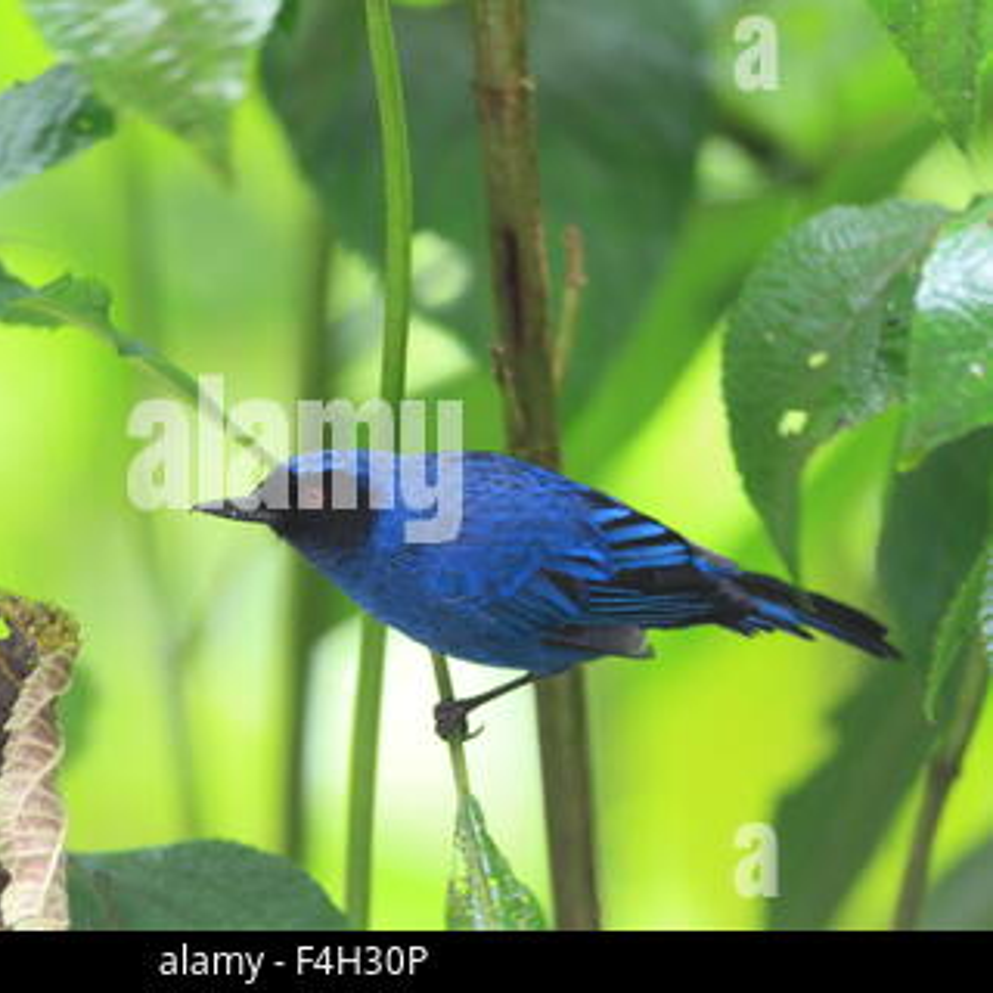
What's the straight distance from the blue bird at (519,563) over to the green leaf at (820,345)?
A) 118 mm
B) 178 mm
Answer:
A
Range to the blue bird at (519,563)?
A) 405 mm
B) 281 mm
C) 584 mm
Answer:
C
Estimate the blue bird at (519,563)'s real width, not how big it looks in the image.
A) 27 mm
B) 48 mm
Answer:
B
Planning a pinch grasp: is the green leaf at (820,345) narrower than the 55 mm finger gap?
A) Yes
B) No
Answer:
A
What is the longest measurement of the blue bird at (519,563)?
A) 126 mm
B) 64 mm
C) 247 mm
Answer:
A
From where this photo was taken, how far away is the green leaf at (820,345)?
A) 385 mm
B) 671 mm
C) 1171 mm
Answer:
B
